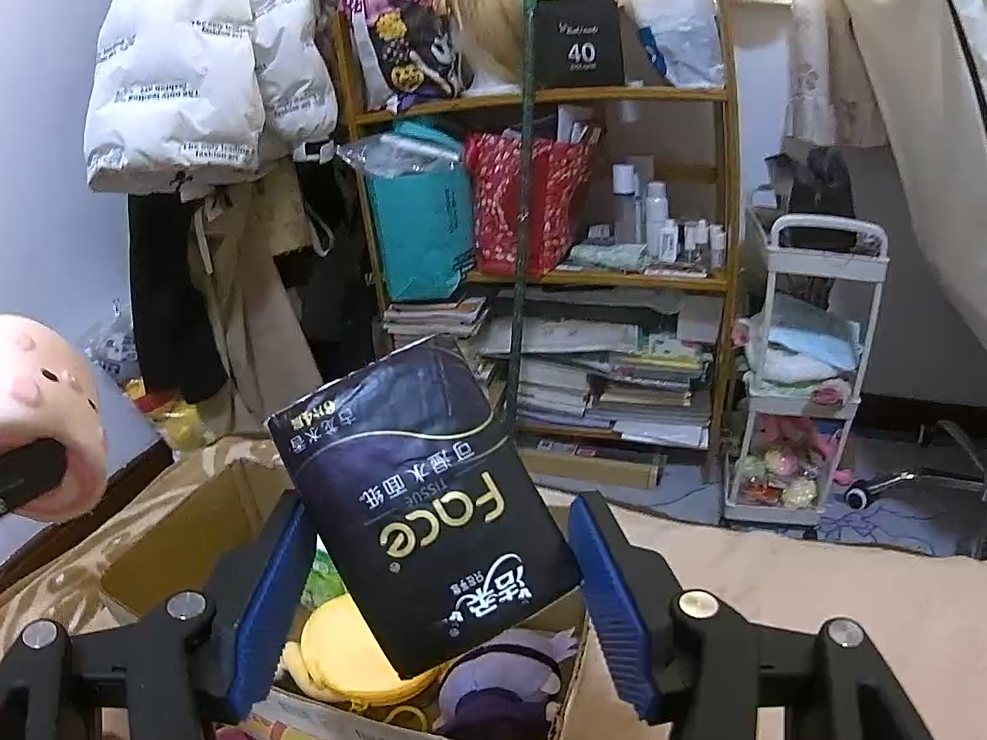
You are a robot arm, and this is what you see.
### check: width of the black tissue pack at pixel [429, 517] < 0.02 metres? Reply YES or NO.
NO

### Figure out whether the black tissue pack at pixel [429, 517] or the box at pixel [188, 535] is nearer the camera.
The black tissue pack

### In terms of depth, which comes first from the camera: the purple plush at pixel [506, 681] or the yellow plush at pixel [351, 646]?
The purple plush

